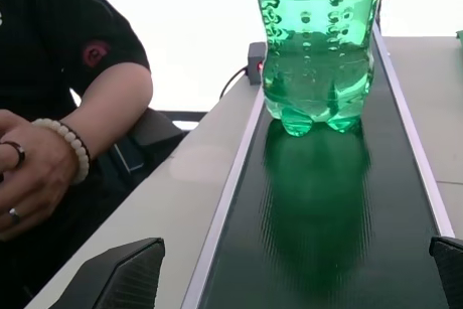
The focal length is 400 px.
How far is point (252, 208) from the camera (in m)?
0.173
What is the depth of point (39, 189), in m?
0.367
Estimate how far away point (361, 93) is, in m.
0.220
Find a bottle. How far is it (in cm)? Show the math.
Position in the image: (321, 50)
Endpoints: (267, 52), (369, 52)
Span in the image = 369 - 267 = 102 px
Real span ≈ 5.9 cm
Depth = focal length × real span / span in the image = 400 × 5.9 / 102 = 23.1 cm
